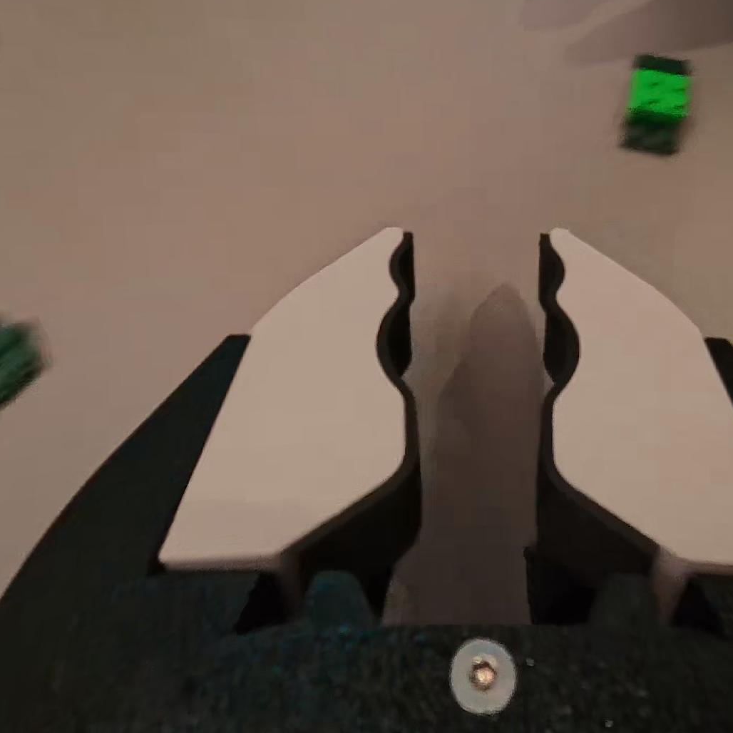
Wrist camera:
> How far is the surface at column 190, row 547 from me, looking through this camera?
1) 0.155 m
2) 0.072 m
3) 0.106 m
2
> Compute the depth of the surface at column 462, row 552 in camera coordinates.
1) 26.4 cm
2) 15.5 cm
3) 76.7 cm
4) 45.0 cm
2
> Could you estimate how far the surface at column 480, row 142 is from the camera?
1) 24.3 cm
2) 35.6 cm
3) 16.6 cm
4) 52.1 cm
3
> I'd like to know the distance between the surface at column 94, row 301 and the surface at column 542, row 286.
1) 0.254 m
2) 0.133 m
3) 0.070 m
2
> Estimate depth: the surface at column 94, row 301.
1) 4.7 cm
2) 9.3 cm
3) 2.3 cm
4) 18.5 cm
4
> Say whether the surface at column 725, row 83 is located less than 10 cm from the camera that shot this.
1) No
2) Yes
1
